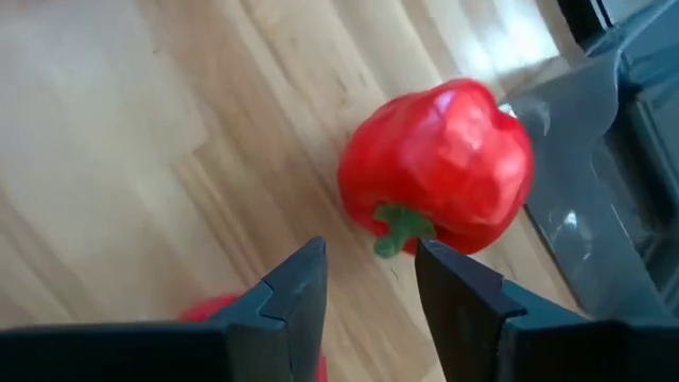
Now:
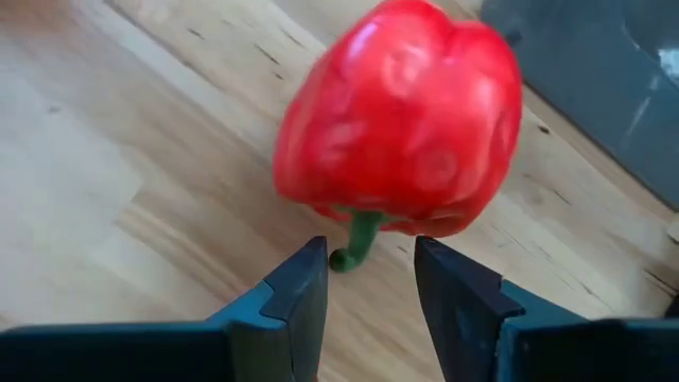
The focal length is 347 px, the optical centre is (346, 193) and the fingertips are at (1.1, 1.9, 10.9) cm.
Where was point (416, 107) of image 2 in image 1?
[478, 153]
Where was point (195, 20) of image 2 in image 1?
[296, 33]
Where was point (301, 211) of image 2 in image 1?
[326, 209]
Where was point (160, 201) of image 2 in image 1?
[215, 160]
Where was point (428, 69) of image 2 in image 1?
[487, 132]
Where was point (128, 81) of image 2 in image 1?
[227, 54]
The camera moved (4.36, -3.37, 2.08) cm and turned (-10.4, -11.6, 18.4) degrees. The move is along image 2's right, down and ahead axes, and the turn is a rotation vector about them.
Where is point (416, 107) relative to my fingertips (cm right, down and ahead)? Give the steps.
Same point in image 1: (478, 153)
Lens distortion: small
Corrected for the turn = (478, 153) rotated by (10.4, 11.6, -18.4) degrees = (541, 21)
Shift in x = 541 - 416 = 125 px
Pixels from centre = 541 - 346 = 195 px
Depth = (focal length · move right - pixels from centre · move ahead) / shift = (347 · 4.36 - 195 · 2.08) / 125 = (1512.92 - 405.6) / 125 = 1107.32 / 125 = 8.9 cm
Right of the camera = (x - centre x) · depth / focal length = (416 - 346) · 8.9 / 347 = 1.8 cm
Down from the camera = (y - centre y) · depth / focal length = (107 - 193) · 8.9 / 347 = -2.2 cm
From the fingertips = (right, down, depth) - fingertips = (1.8, -2.2, 8.9) - (1.1, 1.9, 10.9) = (0.7, -4.1, -2.0) cm
Would the fingertips close on that exact spot? no
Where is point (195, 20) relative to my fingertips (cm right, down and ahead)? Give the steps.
Same point in image 1: (296, 33)
Lens distortion: small
Corrected for the turn = (296, 33) rotated by (10.4, 11.6, -18.4) degrees = (302, -30)
Shift in x = 302 - 195 = 107 px
Pixels from centre = 302 - 346 = -44 px
Depth = (focal length · move right - pixels from centre · move ahead) / shift = (347 · 4.36 - (-44) · 2.08) / 107 = (1512.92 - (-91.52)) / 107 = 1604.44 / 107 = 15.0 cm
Right of the camera = (x - centre x) · depth / focal length = (195 - 346) · 15.0 / 347 = -6.5 cm
Down from the camera = (y - centre y) · depth / focal length = (20 - 193) · 15.0 / 347 = -7.5 cm
From the fingertips = (right, down, depth) - fingertips = (-6.5, -7.5, 15.0) - (1.1, 1.9, 10.9) = (-7.6, -9.4, 4.1) cm
Would the fingertips close on that exact spot? no
